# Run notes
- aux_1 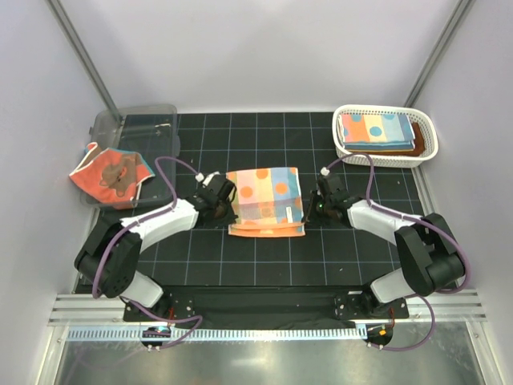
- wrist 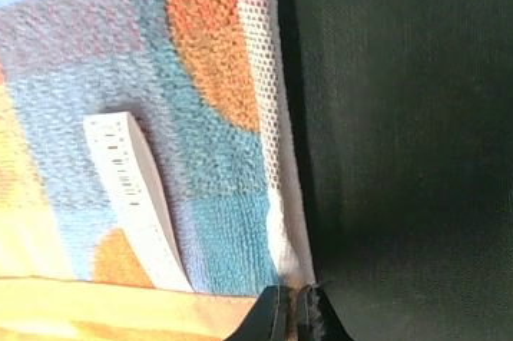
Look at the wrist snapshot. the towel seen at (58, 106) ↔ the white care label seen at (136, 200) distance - 3.5 centimeters.
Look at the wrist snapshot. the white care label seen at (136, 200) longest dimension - 5.4 centimeters.
